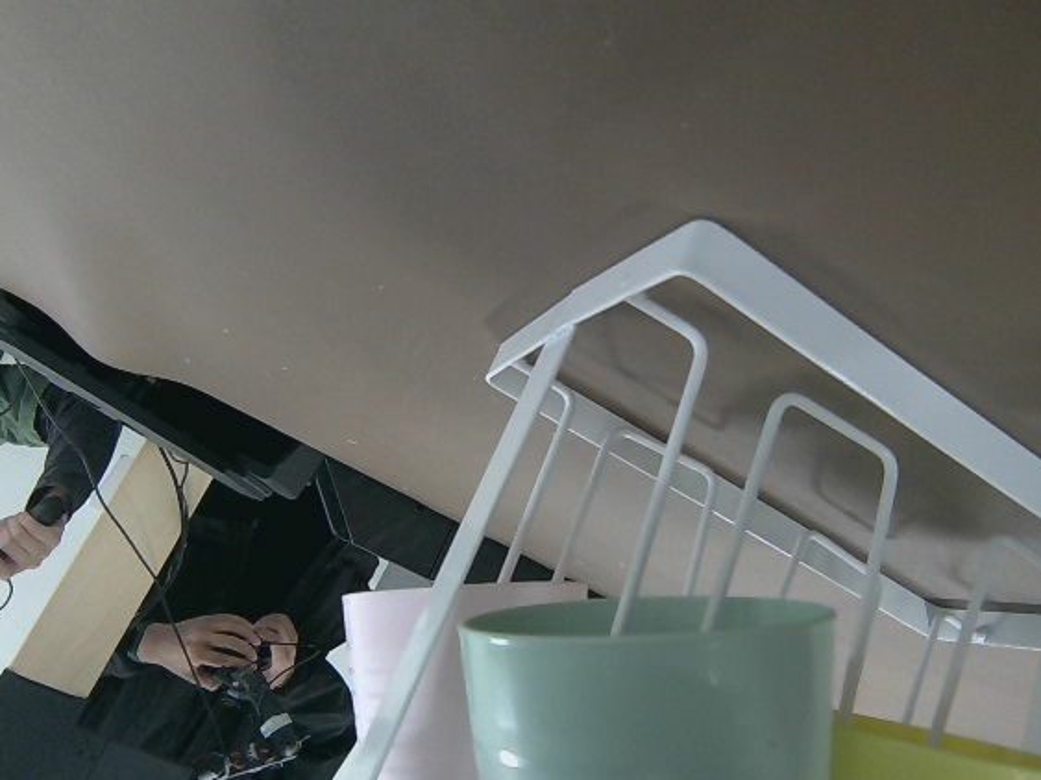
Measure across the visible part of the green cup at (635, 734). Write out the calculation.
Physical size ≈ 6.6 cm
Opposite edges: (474, 734), (831, 734)
Size in pixels = 831 - 474 = 357 px
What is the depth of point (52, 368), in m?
0.56
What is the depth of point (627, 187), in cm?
18.9
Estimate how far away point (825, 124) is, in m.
0.15
